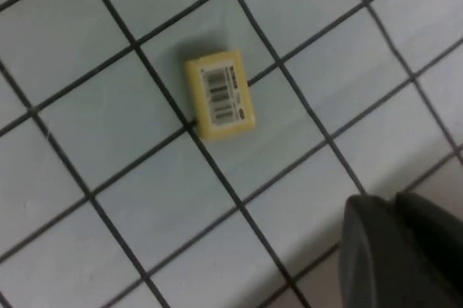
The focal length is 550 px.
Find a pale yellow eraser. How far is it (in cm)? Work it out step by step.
Location: (216, 76)
Edge pixels: (211, 55), (229, 136)
Size in pixels = √((229 − 211)² + (136 − 55)²) = 83 px
Real size ≈ 3.6 cm
Depth = focal length × real size ÷ size in pixels = 550 × 3.6 ÷ 83 = 23.9 cm
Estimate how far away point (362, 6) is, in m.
0.259
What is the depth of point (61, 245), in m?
0.227
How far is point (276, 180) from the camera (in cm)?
24.7
